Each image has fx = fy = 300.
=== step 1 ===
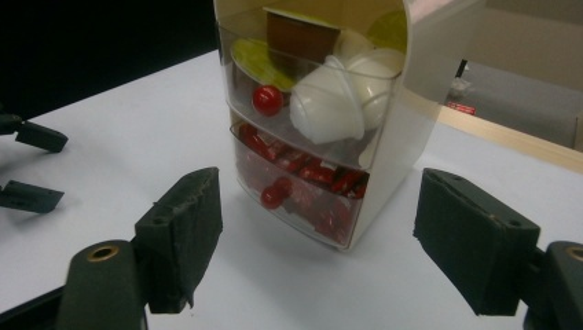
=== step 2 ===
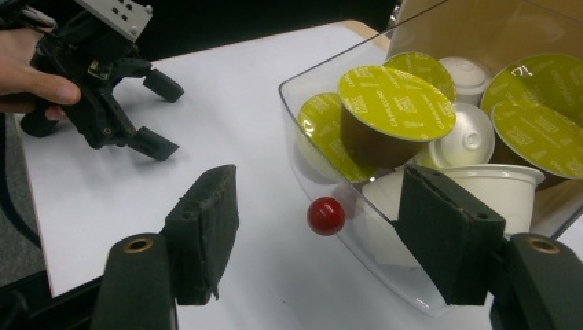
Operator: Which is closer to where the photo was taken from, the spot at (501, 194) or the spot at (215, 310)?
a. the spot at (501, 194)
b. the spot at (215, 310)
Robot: a
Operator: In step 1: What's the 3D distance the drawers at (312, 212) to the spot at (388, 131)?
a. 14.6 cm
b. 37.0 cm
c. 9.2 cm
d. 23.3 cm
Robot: c
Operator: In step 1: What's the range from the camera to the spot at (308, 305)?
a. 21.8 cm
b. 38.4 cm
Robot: a
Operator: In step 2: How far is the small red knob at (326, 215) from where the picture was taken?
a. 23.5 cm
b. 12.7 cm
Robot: b
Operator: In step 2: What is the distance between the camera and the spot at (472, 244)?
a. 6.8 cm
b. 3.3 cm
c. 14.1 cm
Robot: a
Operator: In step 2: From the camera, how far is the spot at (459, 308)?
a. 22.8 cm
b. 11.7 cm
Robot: a
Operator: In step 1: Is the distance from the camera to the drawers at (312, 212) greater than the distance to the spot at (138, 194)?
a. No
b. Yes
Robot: a
